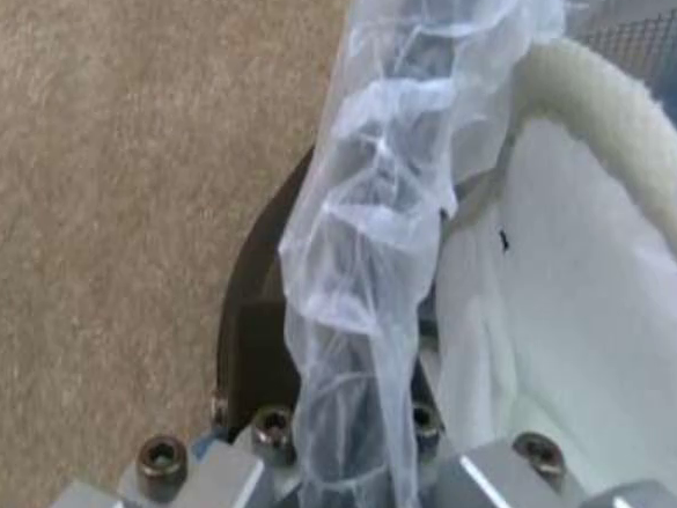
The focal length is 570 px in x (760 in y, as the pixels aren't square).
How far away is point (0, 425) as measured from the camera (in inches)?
13.13

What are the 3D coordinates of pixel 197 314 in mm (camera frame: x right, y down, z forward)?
(-100, 32, 387)

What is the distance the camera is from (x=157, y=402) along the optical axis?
36.8 centimetres

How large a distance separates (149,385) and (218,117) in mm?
158

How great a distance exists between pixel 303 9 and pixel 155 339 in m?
0.230

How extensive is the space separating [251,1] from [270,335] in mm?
364

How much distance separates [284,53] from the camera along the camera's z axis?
1.464ft

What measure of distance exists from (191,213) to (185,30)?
4.30 inches

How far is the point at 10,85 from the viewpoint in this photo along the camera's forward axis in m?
0.375

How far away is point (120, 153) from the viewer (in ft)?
1.282

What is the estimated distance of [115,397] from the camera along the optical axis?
0.359m

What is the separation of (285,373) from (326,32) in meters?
0.374

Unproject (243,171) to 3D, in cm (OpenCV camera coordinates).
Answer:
(-7.2, -4.6, 41.7)

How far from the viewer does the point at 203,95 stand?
0.419 m

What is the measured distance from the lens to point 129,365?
36.6cm

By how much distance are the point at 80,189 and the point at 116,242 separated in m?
0.038

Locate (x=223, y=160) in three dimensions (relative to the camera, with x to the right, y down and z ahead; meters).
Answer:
(-0.086, -0.052, 0.415)

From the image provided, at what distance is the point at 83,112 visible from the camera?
1.273 feet
